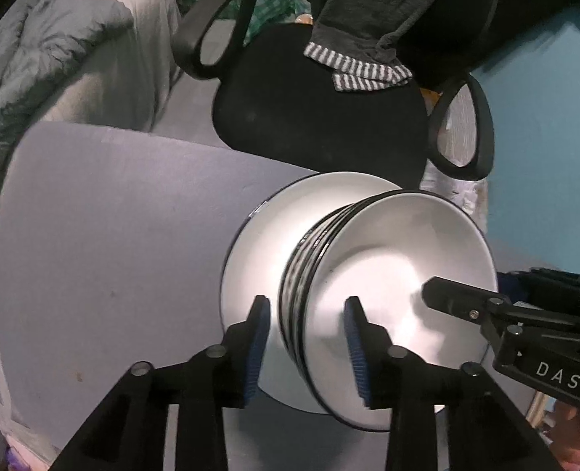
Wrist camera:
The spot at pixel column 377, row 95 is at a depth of 0.48m.
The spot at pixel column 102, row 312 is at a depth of 0.17m.
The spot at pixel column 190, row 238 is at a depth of 0.19m.
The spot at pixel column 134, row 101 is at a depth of 0.64m.
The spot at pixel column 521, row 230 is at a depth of 0.47m.
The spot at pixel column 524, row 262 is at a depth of 0.27m.
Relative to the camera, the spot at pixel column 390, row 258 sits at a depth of 0.14m.
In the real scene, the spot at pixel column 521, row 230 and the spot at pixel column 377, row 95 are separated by 0.51m, point to point.
